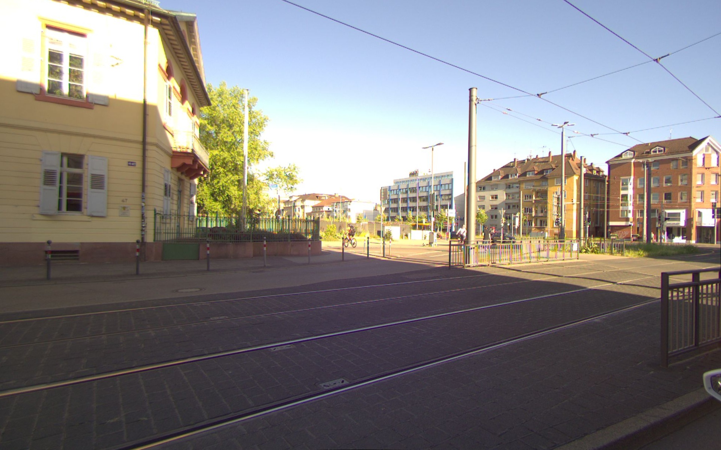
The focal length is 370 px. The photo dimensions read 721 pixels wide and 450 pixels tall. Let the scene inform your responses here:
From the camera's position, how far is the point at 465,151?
1389cm

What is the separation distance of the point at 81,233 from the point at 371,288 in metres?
11.0

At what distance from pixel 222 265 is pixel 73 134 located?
6.68 meters

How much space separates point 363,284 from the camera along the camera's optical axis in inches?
348

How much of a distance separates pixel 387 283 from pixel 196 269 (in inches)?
253

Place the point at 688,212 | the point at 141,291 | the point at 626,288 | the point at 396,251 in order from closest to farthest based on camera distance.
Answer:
1. the point at 141,291
2. the point at 626,288
3. the point at 396,251
4. the point at 688,212

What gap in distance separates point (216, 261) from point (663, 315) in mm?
12844

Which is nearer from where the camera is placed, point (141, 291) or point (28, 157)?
point (141, 291)

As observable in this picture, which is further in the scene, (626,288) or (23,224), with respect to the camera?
(23,224)

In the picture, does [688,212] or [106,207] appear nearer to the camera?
[106,207]

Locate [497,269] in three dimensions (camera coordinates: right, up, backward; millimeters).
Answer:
(4478, -1333, -12350)

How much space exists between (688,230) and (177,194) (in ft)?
294

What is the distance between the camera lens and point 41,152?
12126mm

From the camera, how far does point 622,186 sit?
79.6 meters

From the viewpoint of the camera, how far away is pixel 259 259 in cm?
1464

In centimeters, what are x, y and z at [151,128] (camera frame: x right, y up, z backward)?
(-795, 357, -1388)

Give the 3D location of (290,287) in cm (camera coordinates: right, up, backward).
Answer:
(-160, -127, -815)

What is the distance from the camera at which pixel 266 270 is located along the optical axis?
456 inches

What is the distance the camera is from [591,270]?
12.3 metres

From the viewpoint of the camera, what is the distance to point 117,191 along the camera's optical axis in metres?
13.4

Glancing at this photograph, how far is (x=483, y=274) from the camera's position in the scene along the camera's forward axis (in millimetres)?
10943

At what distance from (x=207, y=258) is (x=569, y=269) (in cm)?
1331

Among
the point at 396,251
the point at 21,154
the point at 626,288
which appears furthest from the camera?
the point at 396,251
